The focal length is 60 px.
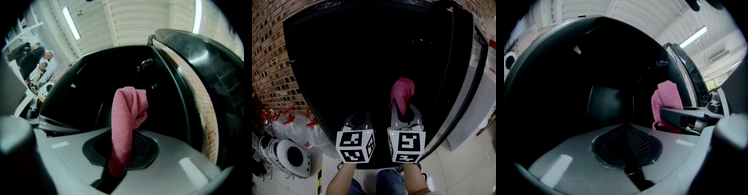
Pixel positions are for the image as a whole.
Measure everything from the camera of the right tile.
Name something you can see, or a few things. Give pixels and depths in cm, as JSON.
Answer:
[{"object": "cloth", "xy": [666, 102], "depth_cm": 11.8}]

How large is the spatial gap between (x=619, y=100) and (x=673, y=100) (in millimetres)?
297

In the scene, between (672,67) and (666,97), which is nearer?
(666,97)

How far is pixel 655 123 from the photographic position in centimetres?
14.3

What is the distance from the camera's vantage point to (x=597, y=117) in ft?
0.923

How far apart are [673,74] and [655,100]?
5.68 inches

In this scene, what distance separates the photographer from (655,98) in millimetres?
152

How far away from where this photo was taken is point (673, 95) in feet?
0.354

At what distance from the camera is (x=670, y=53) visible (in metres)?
0.195

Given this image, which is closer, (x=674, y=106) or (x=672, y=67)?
(x=674, y=106)

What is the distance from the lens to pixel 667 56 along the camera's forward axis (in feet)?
0.653

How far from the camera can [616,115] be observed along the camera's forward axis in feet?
1.087

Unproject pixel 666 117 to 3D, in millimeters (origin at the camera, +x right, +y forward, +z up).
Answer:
(91, 107, -46)

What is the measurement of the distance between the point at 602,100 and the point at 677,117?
0.333 m

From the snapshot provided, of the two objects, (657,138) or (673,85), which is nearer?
(657,138)

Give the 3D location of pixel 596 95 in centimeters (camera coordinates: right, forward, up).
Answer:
(-16.9, 31.1, 0.4)

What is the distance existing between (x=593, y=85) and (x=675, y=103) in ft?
1.253

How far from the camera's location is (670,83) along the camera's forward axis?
119 mm
